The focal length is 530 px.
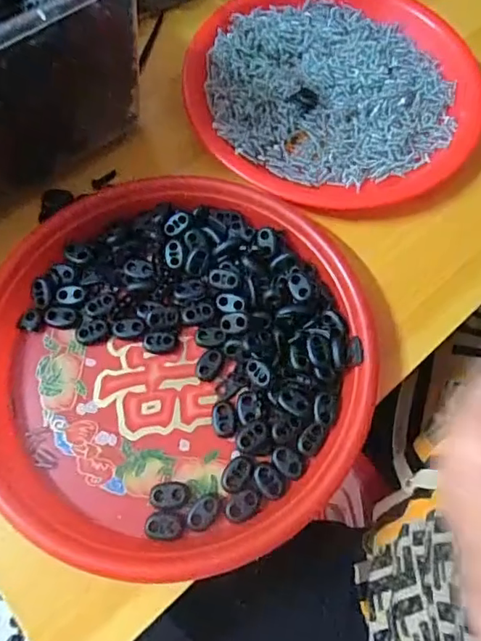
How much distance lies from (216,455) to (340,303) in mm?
120

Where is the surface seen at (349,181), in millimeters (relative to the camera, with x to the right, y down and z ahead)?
(82, -105, 386)

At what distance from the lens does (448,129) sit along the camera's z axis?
39.2cm

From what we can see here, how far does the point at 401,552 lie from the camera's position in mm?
332

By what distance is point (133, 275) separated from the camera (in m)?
0.355

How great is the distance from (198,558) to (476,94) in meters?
0.376

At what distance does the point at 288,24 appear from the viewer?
42.8cm

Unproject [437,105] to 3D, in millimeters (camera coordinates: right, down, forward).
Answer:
(159, -174, 407)

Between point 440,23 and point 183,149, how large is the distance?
0.792 feet

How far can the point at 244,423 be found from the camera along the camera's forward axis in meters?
0.329

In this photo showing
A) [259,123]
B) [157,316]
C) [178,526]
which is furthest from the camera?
[259,123]

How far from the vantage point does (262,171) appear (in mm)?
381

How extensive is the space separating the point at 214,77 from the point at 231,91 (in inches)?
0.73

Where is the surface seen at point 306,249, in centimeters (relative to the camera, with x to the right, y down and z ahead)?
(4.5, -4.9, 35.3)

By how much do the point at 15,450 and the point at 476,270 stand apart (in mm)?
320

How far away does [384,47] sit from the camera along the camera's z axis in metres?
0.419

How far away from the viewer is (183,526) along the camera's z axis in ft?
1.020

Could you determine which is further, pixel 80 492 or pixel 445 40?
pixel 445 40

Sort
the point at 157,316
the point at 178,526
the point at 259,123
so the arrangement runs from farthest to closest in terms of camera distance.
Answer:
the point at 259,123 > the point at 157,316 > the point at 178,526

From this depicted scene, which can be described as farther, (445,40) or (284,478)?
(445,40)

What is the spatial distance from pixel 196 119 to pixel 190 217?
8.4 cm

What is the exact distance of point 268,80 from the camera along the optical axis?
15.88 inches

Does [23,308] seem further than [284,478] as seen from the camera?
Yes
